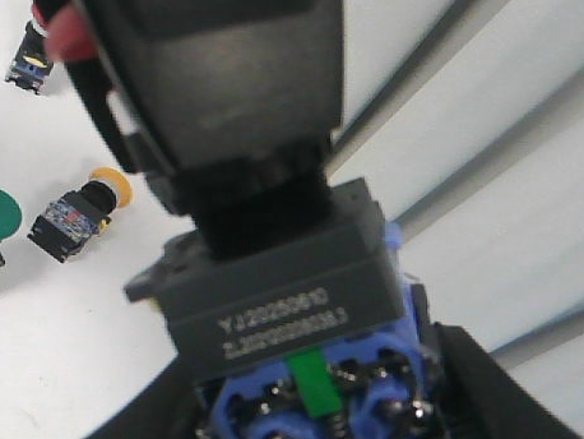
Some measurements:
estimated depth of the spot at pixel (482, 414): 8.1 centimeters
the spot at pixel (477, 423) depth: 8.3 centimeters
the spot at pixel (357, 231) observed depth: 8.3 centimeters
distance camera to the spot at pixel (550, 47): 39.2 centimeters
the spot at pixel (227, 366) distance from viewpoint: 8.8 centimeters
